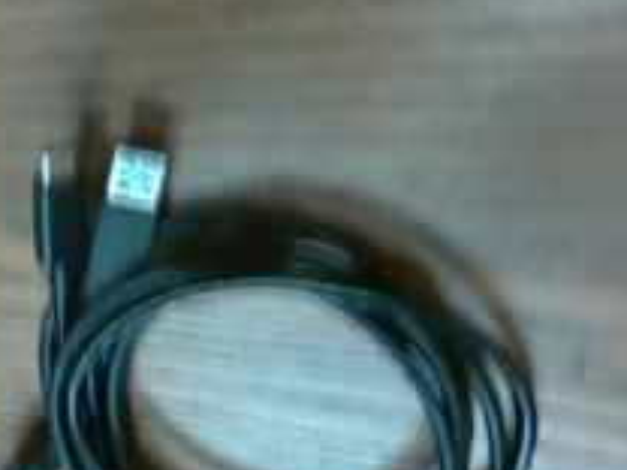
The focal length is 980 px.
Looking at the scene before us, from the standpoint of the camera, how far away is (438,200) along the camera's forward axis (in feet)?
0.74

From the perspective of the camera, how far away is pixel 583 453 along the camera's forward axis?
0.25 m

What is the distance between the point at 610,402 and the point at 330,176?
81 millimetres

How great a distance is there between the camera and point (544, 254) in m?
0.23

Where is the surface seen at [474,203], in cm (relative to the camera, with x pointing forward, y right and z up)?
(22.5, 3.3, 0.7)

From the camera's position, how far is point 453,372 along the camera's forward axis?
0.23 meters

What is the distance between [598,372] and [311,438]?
2.66 inches

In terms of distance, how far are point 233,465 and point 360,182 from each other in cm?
8.5

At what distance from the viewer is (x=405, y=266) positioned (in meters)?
0.23

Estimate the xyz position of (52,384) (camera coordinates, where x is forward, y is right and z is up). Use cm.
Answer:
(23.1, -6.3, -3.6)

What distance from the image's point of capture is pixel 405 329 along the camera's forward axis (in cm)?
23.0

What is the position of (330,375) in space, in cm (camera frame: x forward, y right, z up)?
(24.5, 0.3, -3.4)

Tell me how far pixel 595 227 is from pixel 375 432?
2.80 inches

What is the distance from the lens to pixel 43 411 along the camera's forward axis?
257 mm

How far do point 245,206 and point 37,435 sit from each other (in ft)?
0.30

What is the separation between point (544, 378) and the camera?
0.24 meters

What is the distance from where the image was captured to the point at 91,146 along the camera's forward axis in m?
0.23

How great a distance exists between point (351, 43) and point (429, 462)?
0.10 metres
